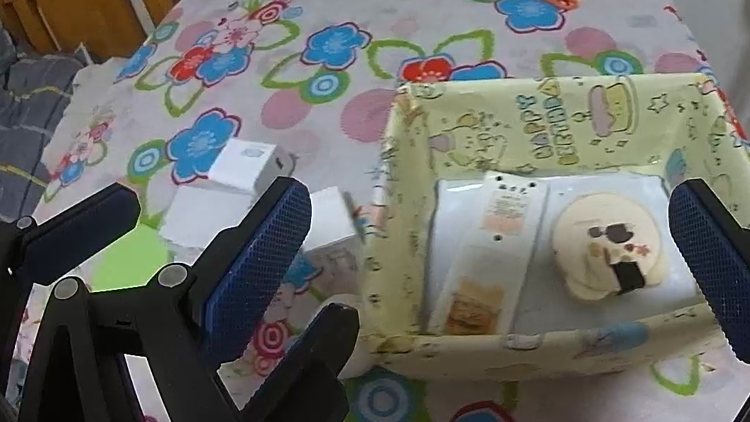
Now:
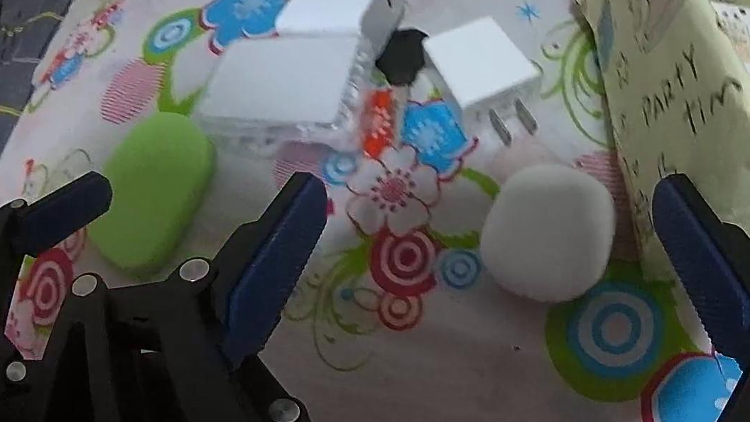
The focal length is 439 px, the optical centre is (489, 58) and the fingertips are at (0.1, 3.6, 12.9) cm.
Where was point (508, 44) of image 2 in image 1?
[343, 210]
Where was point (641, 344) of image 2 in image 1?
[398, 413]
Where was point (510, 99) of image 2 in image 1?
[339, 247]
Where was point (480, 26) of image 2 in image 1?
[330, 193]
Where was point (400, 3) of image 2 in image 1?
[291, 160]
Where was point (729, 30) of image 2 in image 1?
[507, 206]
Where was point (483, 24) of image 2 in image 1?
[332, 192]
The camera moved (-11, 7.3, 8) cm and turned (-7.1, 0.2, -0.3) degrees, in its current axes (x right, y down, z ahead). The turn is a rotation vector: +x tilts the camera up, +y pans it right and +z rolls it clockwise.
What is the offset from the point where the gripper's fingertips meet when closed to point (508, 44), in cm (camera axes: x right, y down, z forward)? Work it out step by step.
Match in image 1: (343, 210)
Lens distortion: too large to triangulate
Depth ≈ 19.9 cm
Right of the camera = (x − centre x) × depth ÷ focal length = (508 − 489) × 19.9 ÷ 439 = 0.9 cm
Down from the camera = (y − centre y) × depth ÷ focal length = (44 − 58) × 19.9 ÷ 439 = -0.6 cm
Offset = (right, down, depth) − fingertips = (0.9, -0.6, 19.9) − (0.1, 3.6, 12.9) = (0.8, -4.2, 7.0) cm
Between the fingers? no
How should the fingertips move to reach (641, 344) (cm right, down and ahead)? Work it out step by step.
Match in image 1: (398, 413)
Lens distortion: too large to triangulate
Depth ≈ 12.7 cm
Right of the camera ≈ 5.5 cm
Down from the camera ≈ 10.4 cm
Offset = (right, down, depth) − fingertips = (5.5, 10.4, 12.7) − (0.1, 3.6, 12.9) = (5.4, 6.8, -0.2) cm
Between the fingers? no
